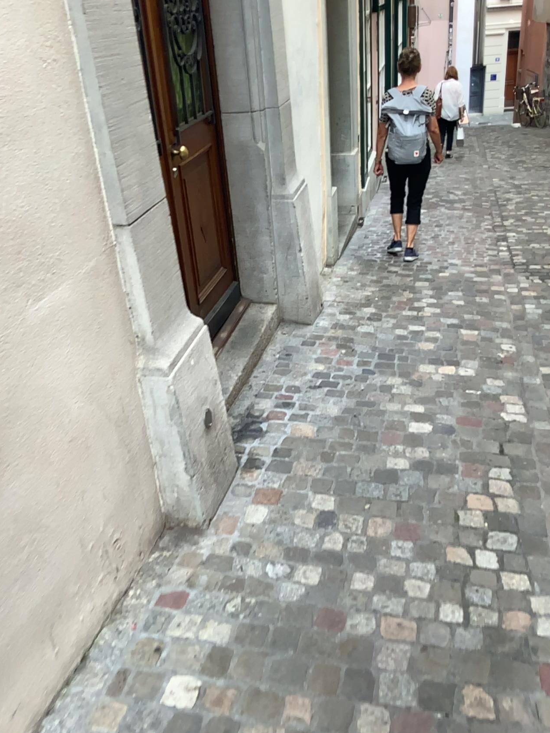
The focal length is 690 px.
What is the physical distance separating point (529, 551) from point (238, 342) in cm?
193

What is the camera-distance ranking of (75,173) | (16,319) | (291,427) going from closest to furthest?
(16,319), (75,173), (291,427)

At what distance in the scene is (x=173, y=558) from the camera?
2.31 meters

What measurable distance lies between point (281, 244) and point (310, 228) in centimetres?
53

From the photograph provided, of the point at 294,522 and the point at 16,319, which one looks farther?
the point at 294,522

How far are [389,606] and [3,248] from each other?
57.6 inches

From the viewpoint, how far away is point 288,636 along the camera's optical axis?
1.98 meters

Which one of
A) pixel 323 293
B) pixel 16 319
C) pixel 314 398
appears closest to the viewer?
pixel 16 319

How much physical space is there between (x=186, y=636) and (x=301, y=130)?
132 inches

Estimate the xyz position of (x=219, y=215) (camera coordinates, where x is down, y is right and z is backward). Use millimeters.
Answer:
(-826, -304, -3768)

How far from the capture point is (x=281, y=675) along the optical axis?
1.85 metres

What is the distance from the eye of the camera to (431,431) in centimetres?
303

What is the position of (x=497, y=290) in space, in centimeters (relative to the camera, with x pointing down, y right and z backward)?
(-53, 155, -481)

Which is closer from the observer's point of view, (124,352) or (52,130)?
(52,130)

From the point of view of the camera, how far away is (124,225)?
2029 mm

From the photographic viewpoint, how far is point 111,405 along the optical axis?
2068 millimetres

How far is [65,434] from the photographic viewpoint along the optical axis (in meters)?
1.79

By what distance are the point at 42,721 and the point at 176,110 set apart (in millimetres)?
2662

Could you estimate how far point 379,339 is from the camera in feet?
13.1

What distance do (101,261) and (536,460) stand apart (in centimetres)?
188

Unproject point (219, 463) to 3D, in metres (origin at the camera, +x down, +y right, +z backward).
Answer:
(0.36, -0.20, -2.55)

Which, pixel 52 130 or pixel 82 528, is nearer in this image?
pixel 52 130

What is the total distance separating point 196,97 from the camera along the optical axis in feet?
11.4
